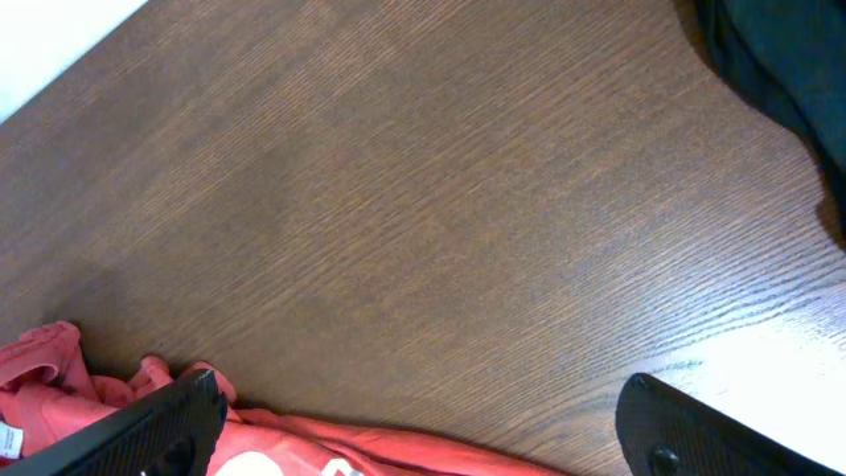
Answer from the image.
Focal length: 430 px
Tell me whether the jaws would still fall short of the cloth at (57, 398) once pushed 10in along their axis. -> no
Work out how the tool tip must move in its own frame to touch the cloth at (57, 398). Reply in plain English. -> The TCP reaches the cloth at (57, 398) after a tool-frame translation of 24.4cm left, 14.6cm down and 14.1cm forward.
